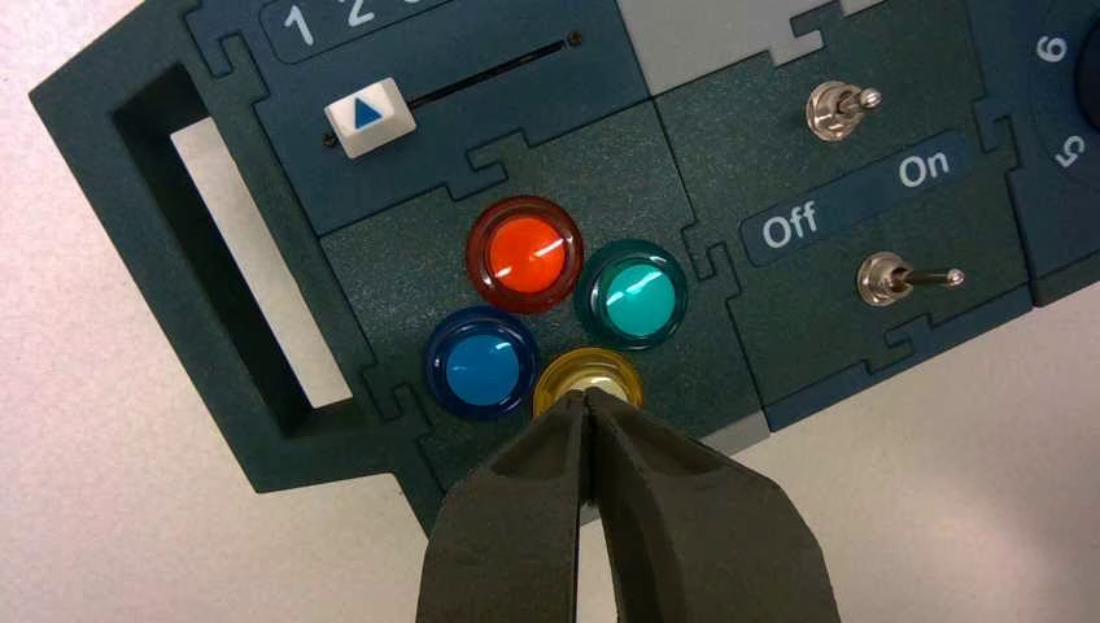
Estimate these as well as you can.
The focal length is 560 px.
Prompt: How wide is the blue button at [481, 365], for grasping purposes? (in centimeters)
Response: 3.2

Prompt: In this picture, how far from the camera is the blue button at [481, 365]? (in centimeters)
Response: 15.4

